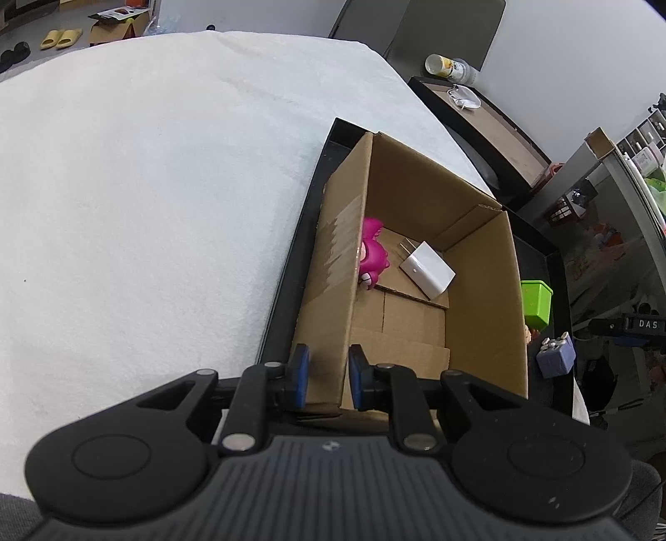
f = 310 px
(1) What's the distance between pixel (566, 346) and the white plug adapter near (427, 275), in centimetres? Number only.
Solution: 23.8
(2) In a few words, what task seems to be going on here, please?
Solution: Moving items into or out of a box
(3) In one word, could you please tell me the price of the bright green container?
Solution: Unknown
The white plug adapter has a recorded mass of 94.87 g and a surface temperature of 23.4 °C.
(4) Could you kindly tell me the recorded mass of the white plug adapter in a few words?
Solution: 94.87 g
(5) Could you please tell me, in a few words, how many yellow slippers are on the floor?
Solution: Two yellow slippers
